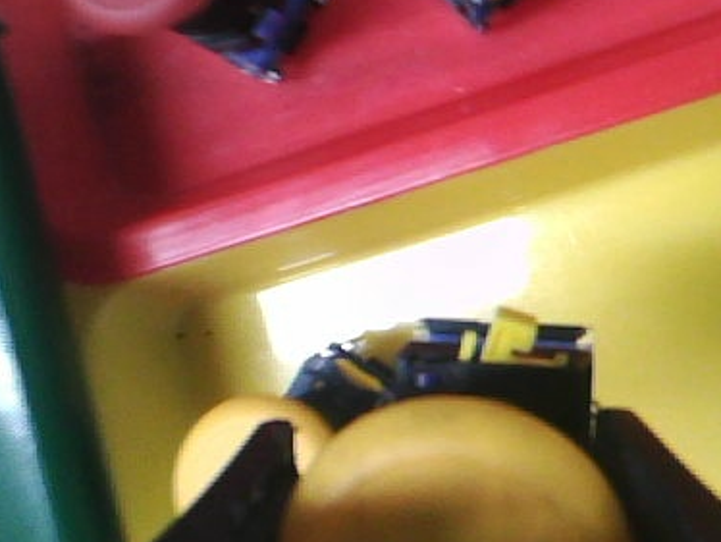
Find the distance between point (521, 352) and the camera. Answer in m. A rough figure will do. approximately 0.10 m
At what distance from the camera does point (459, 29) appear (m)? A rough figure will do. approximately 0.27 m
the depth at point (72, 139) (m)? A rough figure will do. approximately 0.29 m
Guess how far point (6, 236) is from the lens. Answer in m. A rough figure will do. approximately 0.24 m
